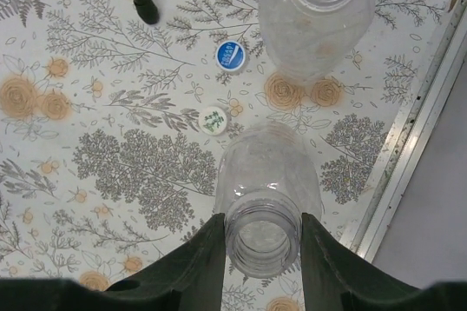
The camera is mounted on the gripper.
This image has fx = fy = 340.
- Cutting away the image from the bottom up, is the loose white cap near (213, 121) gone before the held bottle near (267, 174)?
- No
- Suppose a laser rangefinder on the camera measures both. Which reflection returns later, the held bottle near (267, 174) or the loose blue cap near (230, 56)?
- The loose blue cap
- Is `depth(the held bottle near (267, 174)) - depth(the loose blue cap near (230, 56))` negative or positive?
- Negative
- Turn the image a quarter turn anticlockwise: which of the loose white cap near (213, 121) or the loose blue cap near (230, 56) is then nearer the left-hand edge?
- The loose blue cap
